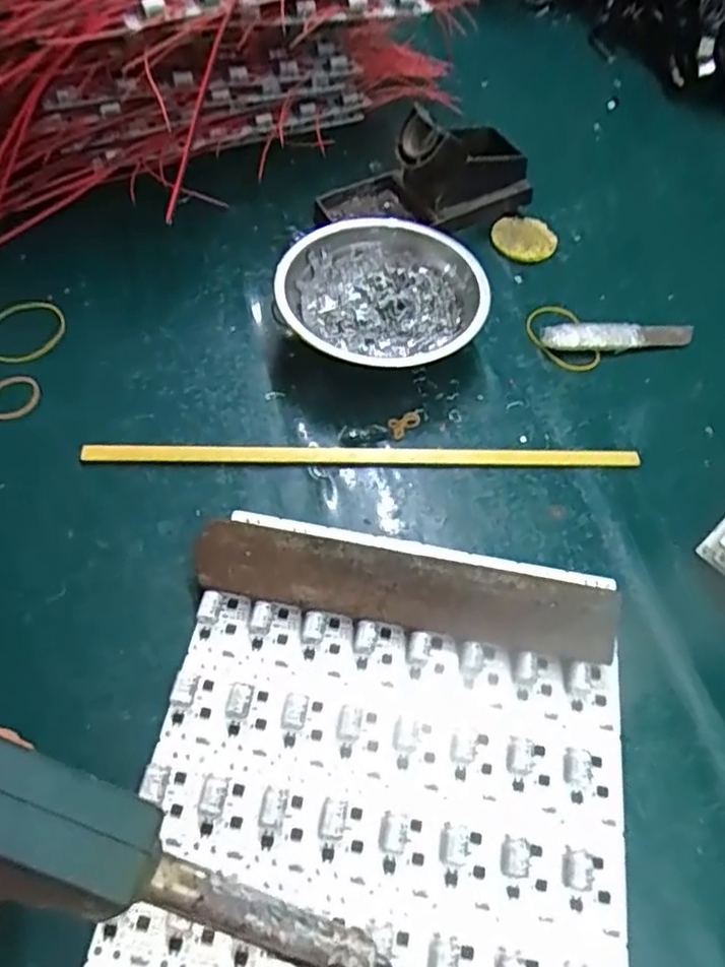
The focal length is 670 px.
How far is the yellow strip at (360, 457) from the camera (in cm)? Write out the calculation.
Endpoints: (79, 453), (641, 460)
True size ≈ 32.0 cm
Apparent size = √((641 - 79)² + (460 - 453)²) = 562 px
Depth = focal length × true size / apparent size = 670 × 32.0 / 562 = 38.1 cm
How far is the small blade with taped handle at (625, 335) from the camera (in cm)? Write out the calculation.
Endpoints: (540, 337), (692, 337)
True size ≈ 10.1 cm
Apparent size = 692 - 540 = 152 px
Depth = focal length × true size / apparent size = 670 × 10.1 / 152 = 44.5 cm
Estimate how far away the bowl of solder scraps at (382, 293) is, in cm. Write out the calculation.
Endpoints: (273, 293), (491, 293)
True size ≈ 13.8 cm
Apparent size = 491 - 273 = 218 px
Depth = focal length × true size / apparent size = 670 × 13.8 / 218 = 42.4 cm
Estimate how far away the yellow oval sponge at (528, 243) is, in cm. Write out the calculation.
Endpoints: (490, 240), (558, 240)
True size ≈ 5.0 cm
Apparent size = 558 - 490 = 68 px
Depth = focal length × true size / apparent size = 670 × 5.0 / 68 = 49.3 cm
